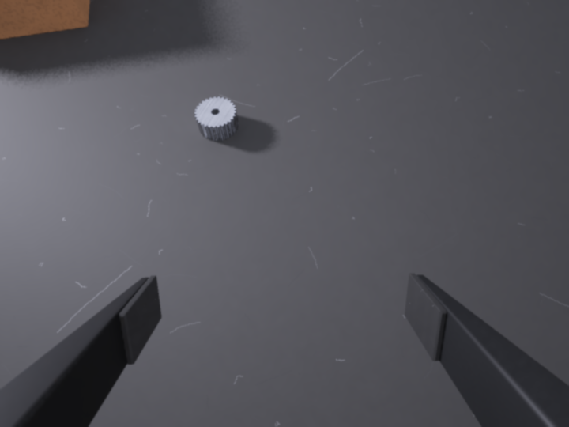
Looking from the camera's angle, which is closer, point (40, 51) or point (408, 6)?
point (40, 51)

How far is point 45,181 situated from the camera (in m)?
0.199

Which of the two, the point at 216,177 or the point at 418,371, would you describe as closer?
the point at 418,371

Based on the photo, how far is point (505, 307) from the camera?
16.2 centimetres

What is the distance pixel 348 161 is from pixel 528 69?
164 mm

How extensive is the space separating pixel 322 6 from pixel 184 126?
6.63 inches

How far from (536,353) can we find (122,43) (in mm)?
334

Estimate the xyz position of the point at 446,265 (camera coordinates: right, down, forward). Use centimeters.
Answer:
(8.5, 2.7, 17.3)

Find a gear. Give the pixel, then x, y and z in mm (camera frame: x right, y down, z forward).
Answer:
(216,119), at (-42, -59, 205)

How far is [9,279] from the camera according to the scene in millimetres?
171

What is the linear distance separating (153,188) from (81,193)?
0.139ft

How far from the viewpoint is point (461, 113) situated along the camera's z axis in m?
0.223

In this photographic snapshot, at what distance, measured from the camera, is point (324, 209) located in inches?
7.43

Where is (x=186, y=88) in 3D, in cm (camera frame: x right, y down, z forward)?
(-7.0, -9.0, 23.7)

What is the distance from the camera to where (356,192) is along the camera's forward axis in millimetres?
194

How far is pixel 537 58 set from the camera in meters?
0.249

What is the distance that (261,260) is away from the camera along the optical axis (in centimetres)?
17.5

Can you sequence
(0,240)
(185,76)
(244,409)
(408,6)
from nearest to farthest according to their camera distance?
(244,409) → (0,240) → (185,76) → (408,6)
